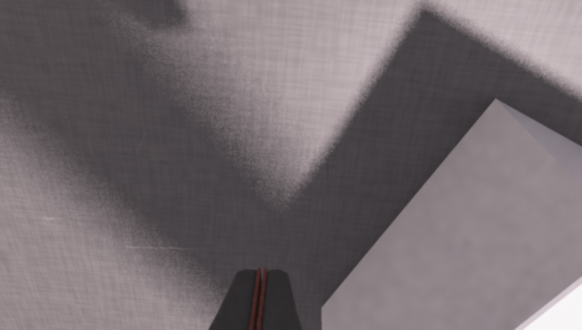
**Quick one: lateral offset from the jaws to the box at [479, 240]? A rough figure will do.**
Estimate: 6 cm to the right.

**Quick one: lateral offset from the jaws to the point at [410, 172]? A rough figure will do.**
Estimate: 5 cm to the right.

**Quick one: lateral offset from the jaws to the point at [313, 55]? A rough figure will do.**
Estimate: 1 cm to the right.

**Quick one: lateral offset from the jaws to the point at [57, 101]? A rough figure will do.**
Estimate: 9 cm to the left.

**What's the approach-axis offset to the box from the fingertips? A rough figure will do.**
Close to 3 cm.

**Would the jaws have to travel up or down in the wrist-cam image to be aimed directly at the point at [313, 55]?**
Up, in the camera frame.

